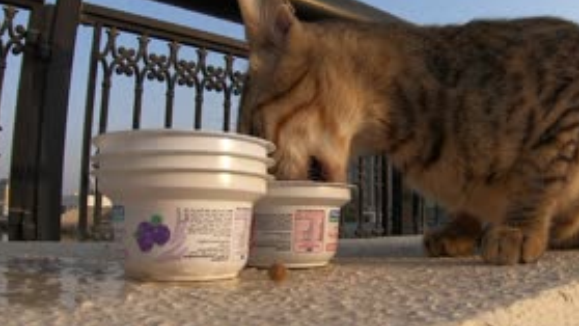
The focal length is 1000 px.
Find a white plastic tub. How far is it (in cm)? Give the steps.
Pixel: (183, 160)
Opposite edges: (94, 158), (272, 163)
Span in pixels = √((272 − 94)² + (163 − 158)²) = 178 px
Physical span ≈ 9.0 cm
Distance = focal length × physical span / span in pixels = 1000 × 9.0 / 178 = 50.6 cm
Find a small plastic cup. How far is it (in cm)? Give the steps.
Pixel: (297, 223)
Opposite edges: (250, 262), (349, 185)
Span in pixels = √((349 − 250)² + (262 − 185)²) = 125 px
Physical span ≈ 7.4 cm
Distance = focal length × physical span / span in pixels = 1000 × 7.4 / 125 = 59.2 cm
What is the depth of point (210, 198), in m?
0.509
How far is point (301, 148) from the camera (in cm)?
71.1
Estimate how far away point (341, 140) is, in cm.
72.1
